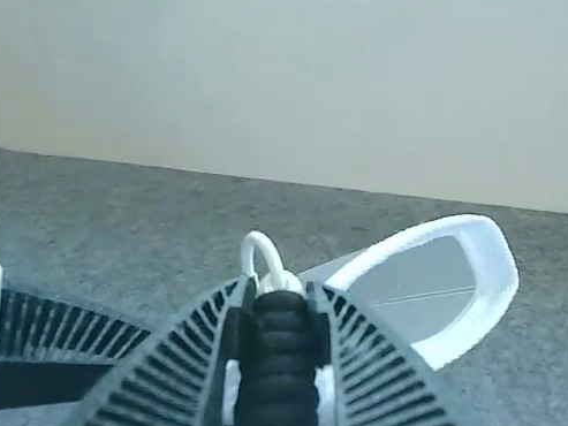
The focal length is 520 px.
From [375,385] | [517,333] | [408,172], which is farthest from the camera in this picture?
[408,172]

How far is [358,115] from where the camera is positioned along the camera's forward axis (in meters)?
0.457

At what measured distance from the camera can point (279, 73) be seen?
1.522ft

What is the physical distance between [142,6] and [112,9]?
0.110ft

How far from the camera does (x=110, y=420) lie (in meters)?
0.082

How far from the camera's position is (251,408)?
10.4 centimetres

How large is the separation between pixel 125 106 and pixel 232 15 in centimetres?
15.9

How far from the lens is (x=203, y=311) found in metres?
0.112

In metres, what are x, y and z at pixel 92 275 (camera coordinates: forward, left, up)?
(0.374, 0.133, -0.044)

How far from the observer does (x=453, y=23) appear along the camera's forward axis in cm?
39.5

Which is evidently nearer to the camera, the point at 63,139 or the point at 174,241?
the point at 174,241

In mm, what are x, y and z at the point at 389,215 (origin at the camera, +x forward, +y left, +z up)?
(431, -89, -2)

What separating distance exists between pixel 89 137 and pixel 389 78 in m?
0.333

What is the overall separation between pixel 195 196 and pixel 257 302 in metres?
0.364

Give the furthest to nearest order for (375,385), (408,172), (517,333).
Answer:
(408,172) > (517,333) > (375,385)

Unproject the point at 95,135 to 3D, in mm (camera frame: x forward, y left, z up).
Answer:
(569, 203, 84)

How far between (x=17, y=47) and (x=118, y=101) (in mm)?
123

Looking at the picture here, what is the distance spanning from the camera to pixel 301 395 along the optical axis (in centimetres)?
10.6

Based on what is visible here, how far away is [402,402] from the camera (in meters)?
0.086

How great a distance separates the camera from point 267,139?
497 mm

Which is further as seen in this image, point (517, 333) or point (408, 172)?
point (408, 172)

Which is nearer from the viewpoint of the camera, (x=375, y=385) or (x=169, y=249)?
(x=375, y=385)

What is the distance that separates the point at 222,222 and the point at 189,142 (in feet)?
0.442
